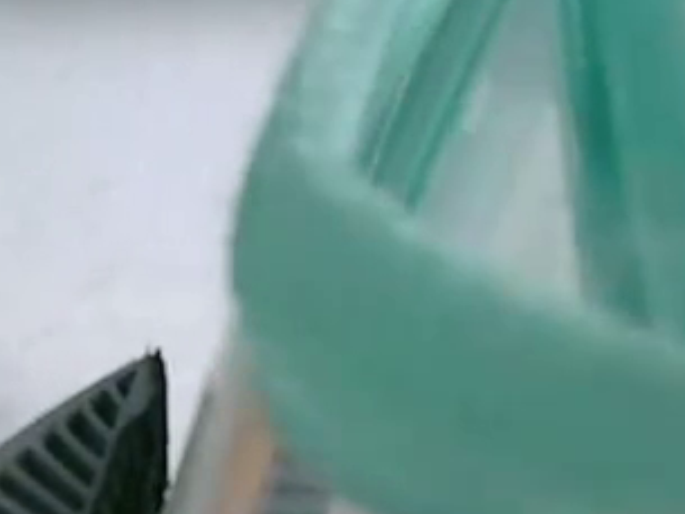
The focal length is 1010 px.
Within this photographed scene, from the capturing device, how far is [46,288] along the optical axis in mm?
318

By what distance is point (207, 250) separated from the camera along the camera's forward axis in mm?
347

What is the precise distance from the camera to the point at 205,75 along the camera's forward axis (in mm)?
419

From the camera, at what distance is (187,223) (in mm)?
354

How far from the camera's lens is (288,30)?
0.459 metres

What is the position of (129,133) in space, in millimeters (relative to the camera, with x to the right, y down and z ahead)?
(-82, -47, 381)

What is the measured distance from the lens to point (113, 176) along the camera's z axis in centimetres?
36.2

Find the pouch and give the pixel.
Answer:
(526,416)

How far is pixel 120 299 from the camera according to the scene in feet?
1.058

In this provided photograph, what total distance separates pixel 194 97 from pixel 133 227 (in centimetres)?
8.2

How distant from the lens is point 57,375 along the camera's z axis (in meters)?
0.296

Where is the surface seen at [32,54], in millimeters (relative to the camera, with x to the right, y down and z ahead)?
(-127, -83, 402)
